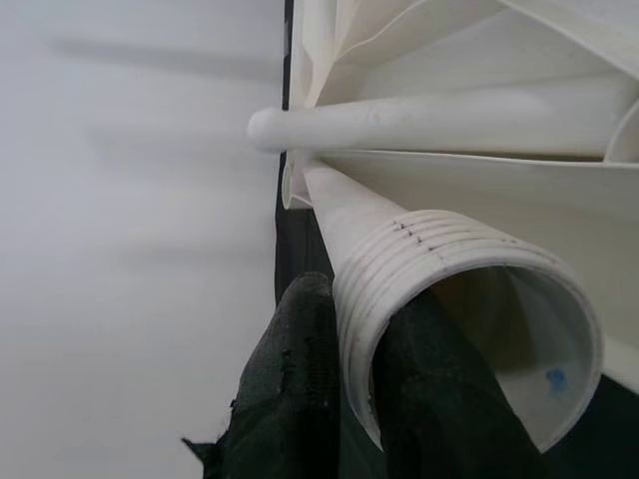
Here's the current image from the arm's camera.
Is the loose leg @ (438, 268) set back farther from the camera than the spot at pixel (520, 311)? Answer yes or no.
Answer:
No
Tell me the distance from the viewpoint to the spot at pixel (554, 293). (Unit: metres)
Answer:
0.073
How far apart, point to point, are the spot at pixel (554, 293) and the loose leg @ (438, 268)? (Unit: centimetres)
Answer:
2.6
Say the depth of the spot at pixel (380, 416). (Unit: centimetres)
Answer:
6.4
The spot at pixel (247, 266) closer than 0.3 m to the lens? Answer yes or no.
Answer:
No
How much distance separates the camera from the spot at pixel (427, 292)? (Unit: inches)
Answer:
2.7
